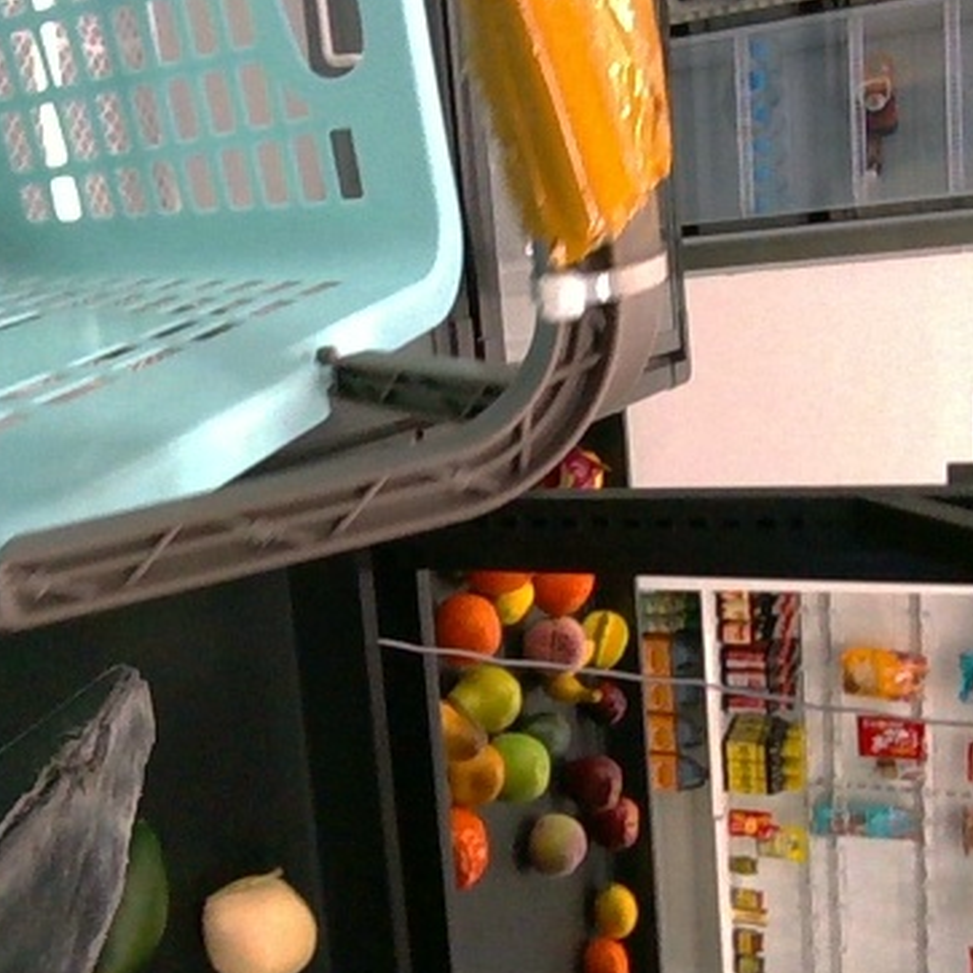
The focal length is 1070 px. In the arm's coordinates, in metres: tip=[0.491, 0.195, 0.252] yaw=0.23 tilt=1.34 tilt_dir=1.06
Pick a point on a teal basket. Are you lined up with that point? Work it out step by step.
Teal basket: pixel (28, 237)
Where the gripper would land, going straight down: left of the picture
Error right in the picture ≈ 0.191 m
Error up in the picture ≈ 0.192 m
Picture right, in the arm's axes = (cos(yaw), sin(yaw)) = (cos(0.23), sin(0.23)) = (0.974, 0.228)
Picture up, in the arm's axes = (-sin(yaw), cos(yaw)) = (-0.228, 0.974)
Move = error right · picture right + error up · picture up = 0.191 · (0.974, 0.228) + 0.192 · (-0.228, 0.974) = (0.142, 0.231) m
New position = tip + move = (0.491, 0.195) + (0.142, 0.231) = (0.633, 0.426) m
Length of the move = √(0.142² + 0.231²) = 0.271 m
Lined up (within 0.02 m)? 0.271 ≥ 0.02, so no
